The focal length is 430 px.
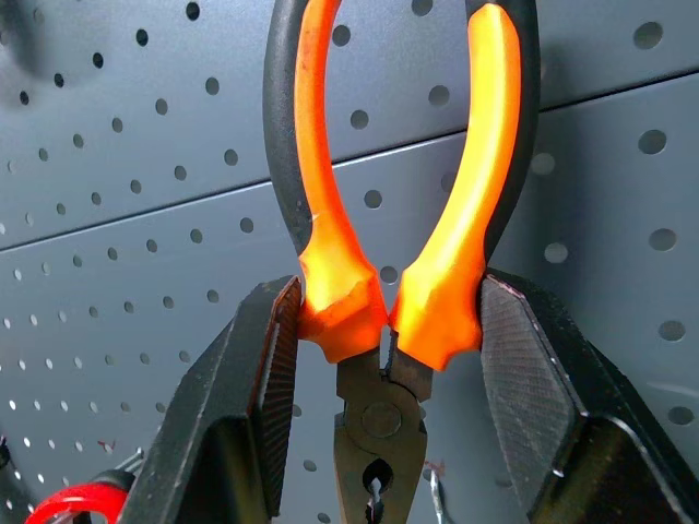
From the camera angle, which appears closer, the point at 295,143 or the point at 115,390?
the point at 295,143

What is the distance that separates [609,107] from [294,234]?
0.324 ft

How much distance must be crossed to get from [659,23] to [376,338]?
0.364 ft

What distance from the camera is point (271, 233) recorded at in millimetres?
172

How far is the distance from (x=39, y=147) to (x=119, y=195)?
5.5cm

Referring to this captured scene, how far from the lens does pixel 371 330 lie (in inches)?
3.48

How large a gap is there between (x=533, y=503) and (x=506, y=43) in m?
0.079

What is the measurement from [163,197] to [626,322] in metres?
0.182

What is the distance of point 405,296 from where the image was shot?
8.9 centimetres

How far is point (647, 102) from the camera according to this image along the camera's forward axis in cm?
11.6

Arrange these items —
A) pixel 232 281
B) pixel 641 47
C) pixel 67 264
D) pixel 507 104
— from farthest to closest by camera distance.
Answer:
1. pixel 67 264
2. pixel 232 281
3. pixel 641 47
4. pixel 507 104

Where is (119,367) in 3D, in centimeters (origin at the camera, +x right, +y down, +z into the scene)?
(-11.8, 5.6, 22.6)

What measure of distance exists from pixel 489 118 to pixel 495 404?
5.5cm

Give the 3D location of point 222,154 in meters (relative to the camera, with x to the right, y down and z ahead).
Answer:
(-0.048, -0.042, 0.171)

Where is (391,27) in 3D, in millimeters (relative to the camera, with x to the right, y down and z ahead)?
(15, -74, 135)

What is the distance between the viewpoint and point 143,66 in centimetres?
17.4

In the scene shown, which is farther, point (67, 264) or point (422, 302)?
point (67, 264)

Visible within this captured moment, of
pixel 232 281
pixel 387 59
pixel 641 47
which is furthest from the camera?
pixel 232 281

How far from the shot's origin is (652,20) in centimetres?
11.1

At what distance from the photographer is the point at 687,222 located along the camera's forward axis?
0.120 m

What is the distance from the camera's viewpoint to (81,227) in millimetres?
212

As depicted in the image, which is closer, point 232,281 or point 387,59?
point 387,59

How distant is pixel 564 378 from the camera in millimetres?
62
